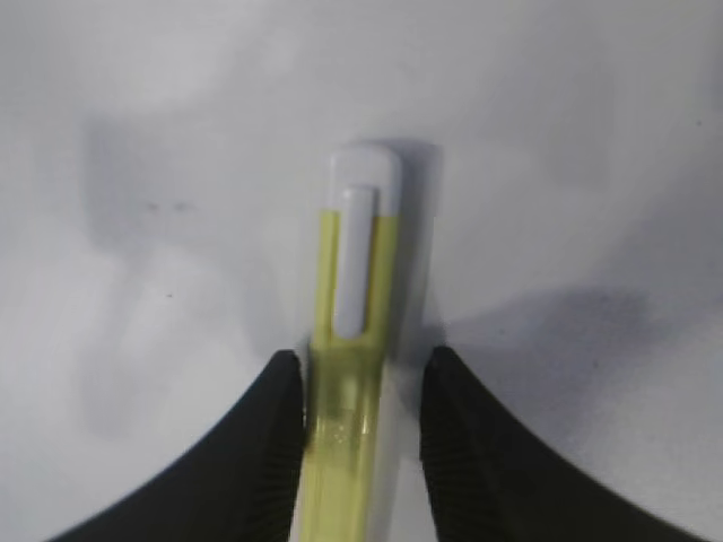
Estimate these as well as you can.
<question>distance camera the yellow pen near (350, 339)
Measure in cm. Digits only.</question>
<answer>10.8</answer>
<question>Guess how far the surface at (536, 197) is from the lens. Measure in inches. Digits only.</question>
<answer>4.3</answer>
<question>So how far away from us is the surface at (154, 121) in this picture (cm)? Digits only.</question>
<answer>11.6</answer>
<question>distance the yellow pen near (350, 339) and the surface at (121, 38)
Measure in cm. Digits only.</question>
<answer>7.6</answer>
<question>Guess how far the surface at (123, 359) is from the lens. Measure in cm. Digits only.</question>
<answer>13.2</answer>
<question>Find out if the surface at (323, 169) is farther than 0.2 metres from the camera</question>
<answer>no</answer>
